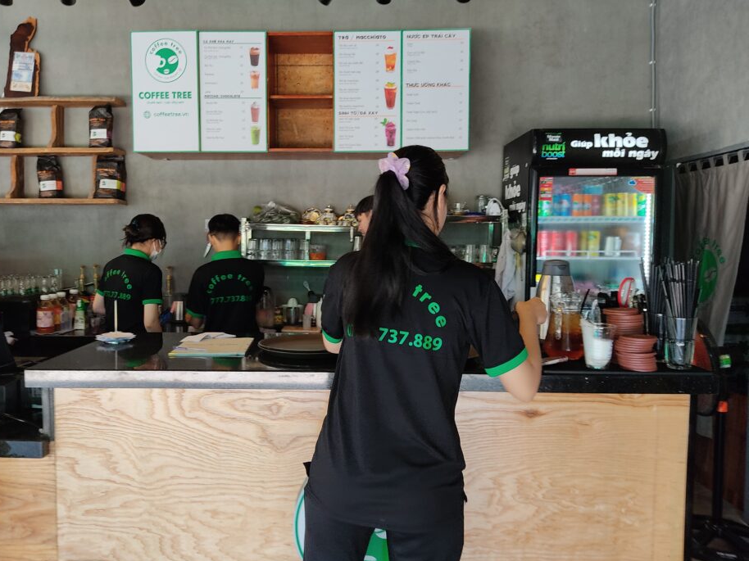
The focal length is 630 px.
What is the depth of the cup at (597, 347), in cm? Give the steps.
Endpoints: (596, 322), (596, 369)
Real size ≈ 12.7 cm
Size in pixels = 369 − 322 = 47 px
Depth = focal length × real size / size in pixels = 630 × 12.7 / 47 = 170.2 cm
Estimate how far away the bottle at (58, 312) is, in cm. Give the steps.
Endpoints: (55, 293), (59, 330)
Real size ≈ 19.4 cm
Size in pixels = √((59 − 55)² + (330 − 293)²) = 37 px
Depth = focal length × real size / size in pixels = 630 × 19.4 / 37 = 330.3 cm
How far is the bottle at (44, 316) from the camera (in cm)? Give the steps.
Endpoints: (45, 294), (45, 333)
Real size ≈ 19.7 cm
Size in pixels = 333 − 294 = 39 px
Depth = focal length × real size / size in pixels = 630 × 19.7 / 39 = 318.2 cm
